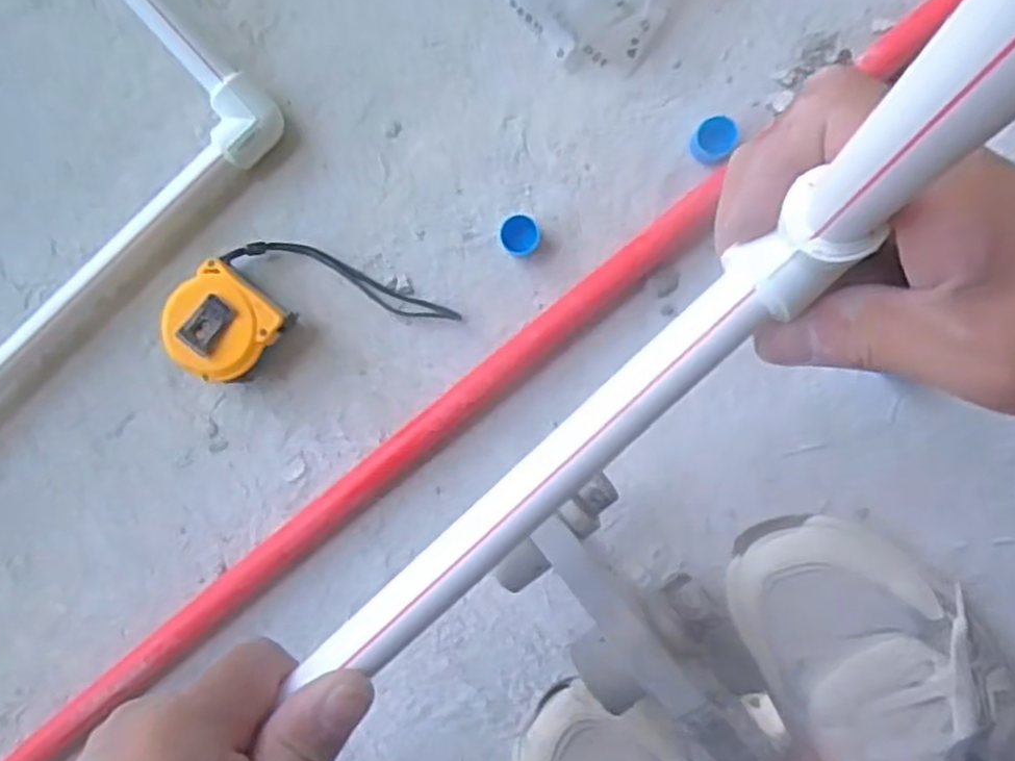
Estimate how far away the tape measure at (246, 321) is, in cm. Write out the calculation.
Endpoints: (178, 366), (426, 300)
Physical span ~ 15.5 cm
Span in the image = sqrt((426 - 178)**2 + (366 - 300)**2) = 257 px
Focal length ~ 780 px
Depth = focal length * physical span / span in the image = 780 * 15.5 / 257 = 47.0 cm
